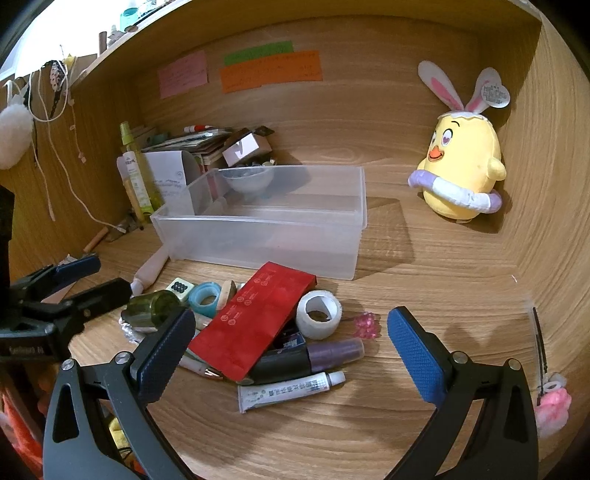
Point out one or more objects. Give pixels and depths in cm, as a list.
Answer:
- tape roll [319,314]: 21.1 cm
- small white tube [291,391]: 14.1 cm
- red packet [258,325]: 17.6 cm
- yellow plush chick [461,166]: 23.2 cm

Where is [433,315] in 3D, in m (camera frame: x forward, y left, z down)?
(0.187, -0.142, 0.070)

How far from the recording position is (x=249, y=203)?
1.322ft

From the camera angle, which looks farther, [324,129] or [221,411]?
[324,129]

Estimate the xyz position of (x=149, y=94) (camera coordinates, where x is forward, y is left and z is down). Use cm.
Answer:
(40.6, 36.2, -38.6)

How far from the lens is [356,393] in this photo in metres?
0.145

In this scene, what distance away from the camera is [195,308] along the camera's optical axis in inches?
8.37

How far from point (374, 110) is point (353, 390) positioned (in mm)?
424

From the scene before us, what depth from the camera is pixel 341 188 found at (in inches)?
13.22

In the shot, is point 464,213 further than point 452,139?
Yes

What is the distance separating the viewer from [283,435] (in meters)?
0.123

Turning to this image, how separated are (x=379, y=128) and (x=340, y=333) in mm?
367

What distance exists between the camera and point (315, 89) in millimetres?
350

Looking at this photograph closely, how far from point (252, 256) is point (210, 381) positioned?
0.145 m

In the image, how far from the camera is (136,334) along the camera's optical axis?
19.2cm

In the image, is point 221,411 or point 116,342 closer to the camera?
point 221,411

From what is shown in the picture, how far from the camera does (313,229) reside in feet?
0.687

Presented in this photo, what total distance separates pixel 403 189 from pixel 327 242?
285 millimetres
